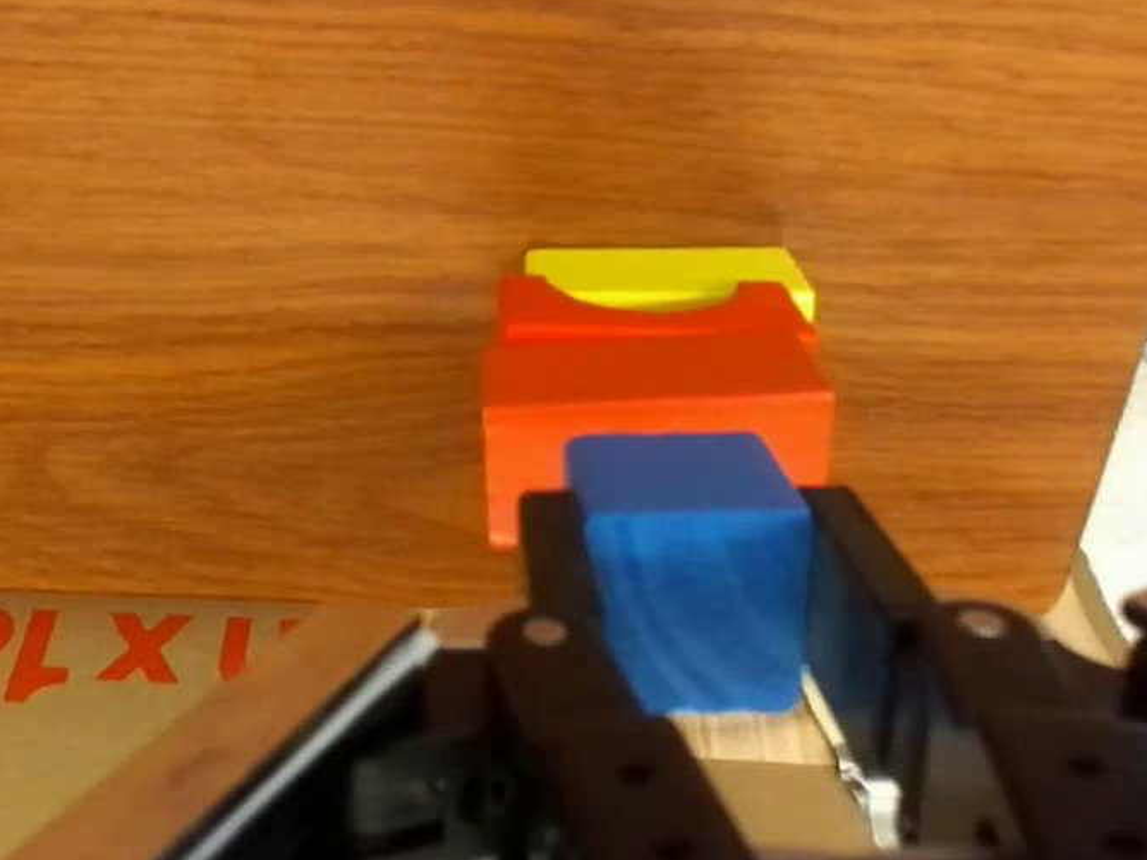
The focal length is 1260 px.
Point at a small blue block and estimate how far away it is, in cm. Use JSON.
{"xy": [692, 505], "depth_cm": 16.2}
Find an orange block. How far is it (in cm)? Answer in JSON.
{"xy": [540, 316], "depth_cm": 25.7}
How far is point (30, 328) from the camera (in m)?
0.300
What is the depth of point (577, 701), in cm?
11.0
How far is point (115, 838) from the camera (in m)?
0.096
